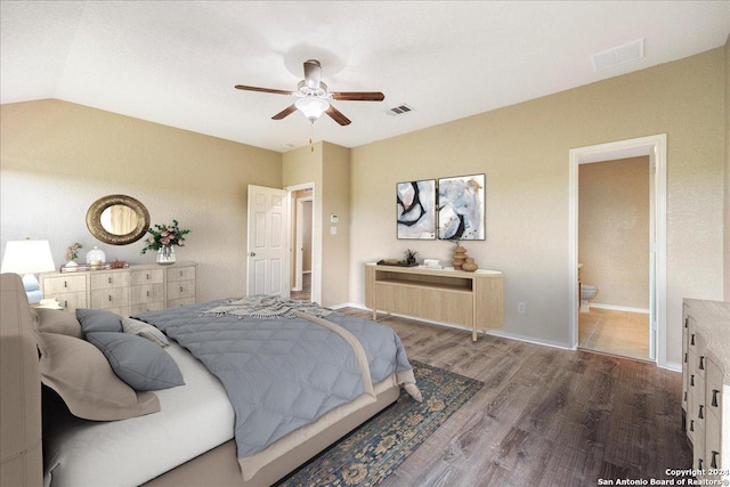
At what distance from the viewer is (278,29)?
2268mm

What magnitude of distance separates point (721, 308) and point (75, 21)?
4.50m

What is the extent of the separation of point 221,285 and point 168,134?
7.71 feet

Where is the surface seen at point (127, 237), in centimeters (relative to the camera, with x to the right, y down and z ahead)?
(-310, -7, 398)

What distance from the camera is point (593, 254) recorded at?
5266 mm

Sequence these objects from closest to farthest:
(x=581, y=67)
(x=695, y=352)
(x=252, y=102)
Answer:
(x=695, y=352) → (x=581, y=67) → (x=252, y=102)

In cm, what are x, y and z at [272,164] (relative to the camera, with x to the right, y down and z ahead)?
(-170, -144, 558)

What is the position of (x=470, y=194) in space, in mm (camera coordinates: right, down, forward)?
(1396, -649, 4039)

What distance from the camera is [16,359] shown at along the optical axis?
79 centimetres

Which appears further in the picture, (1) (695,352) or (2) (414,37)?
(2) (414,37)

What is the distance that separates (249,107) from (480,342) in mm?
3932

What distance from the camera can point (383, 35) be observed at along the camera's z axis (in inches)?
93.0

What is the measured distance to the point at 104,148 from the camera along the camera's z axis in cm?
381

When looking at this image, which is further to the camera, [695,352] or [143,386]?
[695,352]

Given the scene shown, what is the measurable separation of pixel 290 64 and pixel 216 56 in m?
0.63

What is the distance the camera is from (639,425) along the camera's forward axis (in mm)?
1953

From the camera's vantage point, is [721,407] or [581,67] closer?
[721,407]

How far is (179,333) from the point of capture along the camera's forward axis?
197cm

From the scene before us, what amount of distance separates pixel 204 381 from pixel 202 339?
458 mm

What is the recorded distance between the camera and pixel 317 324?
7.13 ft

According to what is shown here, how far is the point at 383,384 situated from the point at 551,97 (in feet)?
11.5

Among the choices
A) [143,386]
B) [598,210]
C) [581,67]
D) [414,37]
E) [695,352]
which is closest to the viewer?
[143,386]

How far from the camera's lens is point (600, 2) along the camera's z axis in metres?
2.04
